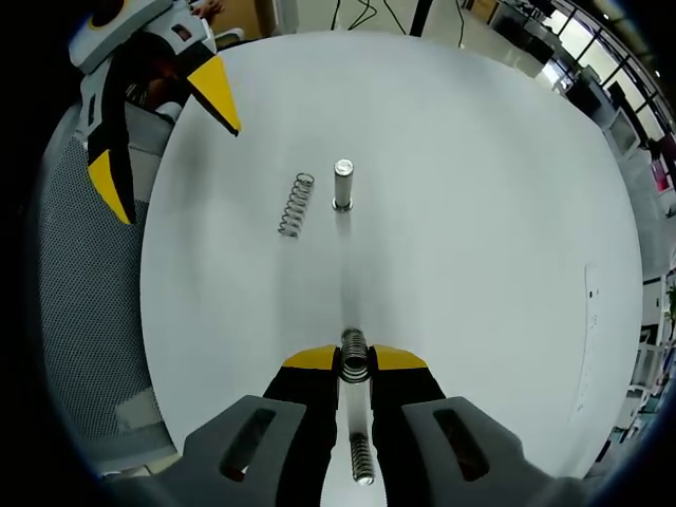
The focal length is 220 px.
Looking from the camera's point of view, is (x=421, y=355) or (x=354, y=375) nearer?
(x=354, y=375)

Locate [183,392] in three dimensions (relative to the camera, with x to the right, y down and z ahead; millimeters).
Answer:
(-158, 137, 139)

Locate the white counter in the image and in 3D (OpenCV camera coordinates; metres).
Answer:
(475, 211), at (0.122, -0.036, 0.185)

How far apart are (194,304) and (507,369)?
297mm

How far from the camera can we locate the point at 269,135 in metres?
0.195

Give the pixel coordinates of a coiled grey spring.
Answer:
(356, 370)

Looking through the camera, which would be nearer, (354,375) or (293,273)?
(354,375)

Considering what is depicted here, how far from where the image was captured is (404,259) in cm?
17.3

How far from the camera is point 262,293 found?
16.4 centimetres

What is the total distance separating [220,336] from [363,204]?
6.44 inches

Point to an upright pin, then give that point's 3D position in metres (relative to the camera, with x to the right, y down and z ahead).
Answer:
[343, 187], at (-0.002, -0.041, 0.144)

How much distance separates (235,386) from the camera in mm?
146

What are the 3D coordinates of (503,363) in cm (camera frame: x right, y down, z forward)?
(15.0, 10.9, 15.5)

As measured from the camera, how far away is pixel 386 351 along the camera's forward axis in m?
0.100

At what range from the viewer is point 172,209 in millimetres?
176

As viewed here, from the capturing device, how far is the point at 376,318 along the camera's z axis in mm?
163

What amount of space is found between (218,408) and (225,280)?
0.398 feet

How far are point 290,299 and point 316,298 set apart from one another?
0.064ft

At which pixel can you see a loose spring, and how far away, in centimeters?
[297,204], 17.9 centimeters

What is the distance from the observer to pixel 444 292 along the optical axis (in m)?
0.168

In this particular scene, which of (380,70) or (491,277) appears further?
(380,70)
